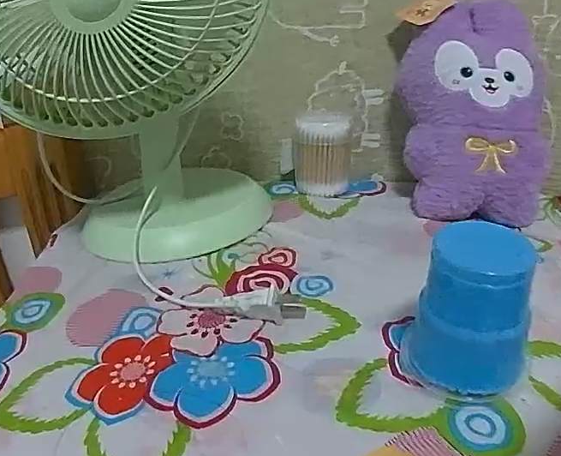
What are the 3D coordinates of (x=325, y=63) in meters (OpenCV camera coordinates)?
(0.041, -0.170, 0.517)

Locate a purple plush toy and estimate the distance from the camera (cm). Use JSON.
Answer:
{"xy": [482, 117], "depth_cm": 42.7}

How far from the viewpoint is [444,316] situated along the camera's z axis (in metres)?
0.248

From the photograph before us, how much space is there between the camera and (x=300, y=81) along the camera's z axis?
0.527 meters

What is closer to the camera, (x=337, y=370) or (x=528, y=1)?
(x=337, y=370)

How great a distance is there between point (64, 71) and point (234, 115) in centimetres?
25.0

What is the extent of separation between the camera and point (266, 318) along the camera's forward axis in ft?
1.082

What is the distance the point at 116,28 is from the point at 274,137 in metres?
0.269

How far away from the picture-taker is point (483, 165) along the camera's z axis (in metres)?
0.434

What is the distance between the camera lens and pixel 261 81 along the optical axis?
529mm

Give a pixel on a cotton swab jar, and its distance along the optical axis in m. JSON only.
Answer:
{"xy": [324, 152], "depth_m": 0.501}

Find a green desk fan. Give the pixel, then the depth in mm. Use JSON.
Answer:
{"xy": [116, 35], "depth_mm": 305}

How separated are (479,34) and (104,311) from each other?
40.0cm

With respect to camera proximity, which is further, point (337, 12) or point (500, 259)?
point (337, 12)

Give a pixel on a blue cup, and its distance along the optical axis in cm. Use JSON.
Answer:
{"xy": [474, 321], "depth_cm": 23.9}

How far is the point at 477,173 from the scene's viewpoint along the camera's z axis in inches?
17.17

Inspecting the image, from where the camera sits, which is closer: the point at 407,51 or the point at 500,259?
the point at 500,259

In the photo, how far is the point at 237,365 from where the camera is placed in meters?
0.294

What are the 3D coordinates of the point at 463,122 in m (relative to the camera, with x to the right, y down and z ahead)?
(0.153, -0.098, 0.433)

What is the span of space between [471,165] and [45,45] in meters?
0.343

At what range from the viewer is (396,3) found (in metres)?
0.485
